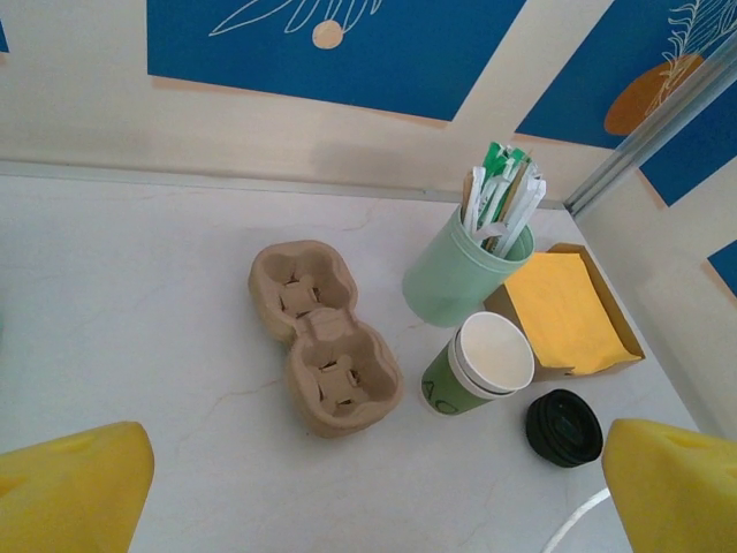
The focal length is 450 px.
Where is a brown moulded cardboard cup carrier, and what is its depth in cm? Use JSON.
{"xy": [326, 336], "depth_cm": 45.8}
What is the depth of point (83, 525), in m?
0.074
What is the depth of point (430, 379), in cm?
52.1
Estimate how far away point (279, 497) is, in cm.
43.0
